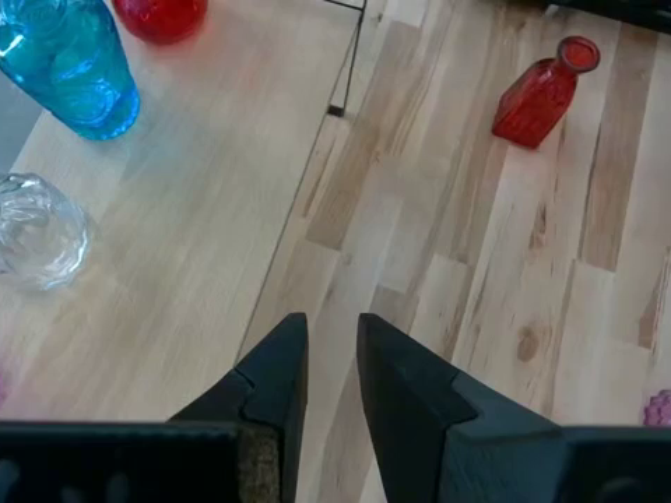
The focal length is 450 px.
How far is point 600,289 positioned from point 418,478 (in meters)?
0.471

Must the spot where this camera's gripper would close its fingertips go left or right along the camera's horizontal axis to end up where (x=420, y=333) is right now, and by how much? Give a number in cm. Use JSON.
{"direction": "right", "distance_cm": 7.9}

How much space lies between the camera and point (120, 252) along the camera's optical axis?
289 millimetres

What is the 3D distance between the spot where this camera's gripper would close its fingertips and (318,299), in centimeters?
33.3

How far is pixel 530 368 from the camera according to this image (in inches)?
17.39

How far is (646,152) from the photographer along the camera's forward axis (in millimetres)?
515

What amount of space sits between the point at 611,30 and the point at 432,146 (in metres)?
0.271

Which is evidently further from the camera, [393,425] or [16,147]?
[16,147]

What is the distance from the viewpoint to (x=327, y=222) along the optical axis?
0.463 metres

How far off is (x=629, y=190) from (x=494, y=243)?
6.39 inches

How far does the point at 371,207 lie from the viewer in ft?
1.548

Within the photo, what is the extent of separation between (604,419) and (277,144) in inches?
15.25

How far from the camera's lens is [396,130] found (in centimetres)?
49.8

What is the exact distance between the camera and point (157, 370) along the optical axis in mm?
272

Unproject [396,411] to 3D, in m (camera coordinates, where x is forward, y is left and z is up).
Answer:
(0.077, -0.010, -0.027)

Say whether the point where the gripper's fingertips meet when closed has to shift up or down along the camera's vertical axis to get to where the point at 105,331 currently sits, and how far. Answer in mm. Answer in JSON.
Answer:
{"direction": "down", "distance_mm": 31}

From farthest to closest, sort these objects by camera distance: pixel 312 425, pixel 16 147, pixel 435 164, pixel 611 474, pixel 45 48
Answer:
pixel 16 147, pixel 435 164, pixel 312 425, pixel 45 48, pixel 611 474

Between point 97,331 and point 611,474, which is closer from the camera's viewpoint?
point 611,474

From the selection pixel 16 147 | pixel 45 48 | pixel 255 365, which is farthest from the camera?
pixel 16 147

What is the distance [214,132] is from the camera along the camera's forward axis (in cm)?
31.9

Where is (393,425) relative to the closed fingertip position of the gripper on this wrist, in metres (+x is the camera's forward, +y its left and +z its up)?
(-0.031, -0.009, -0.010)

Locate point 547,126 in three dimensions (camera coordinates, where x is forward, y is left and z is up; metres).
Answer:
(0.472, -0.211, 0.126)

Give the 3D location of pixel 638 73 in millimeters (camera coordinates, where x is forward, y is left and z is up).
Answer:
(543, -343, 203)

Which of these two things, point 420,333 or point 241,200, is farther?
point 420,333

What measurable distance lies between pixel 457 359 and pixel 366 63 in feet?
1.102

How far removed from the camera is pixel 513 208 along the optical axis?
1.589 ft

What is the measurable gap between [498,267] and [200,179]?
1.008ft
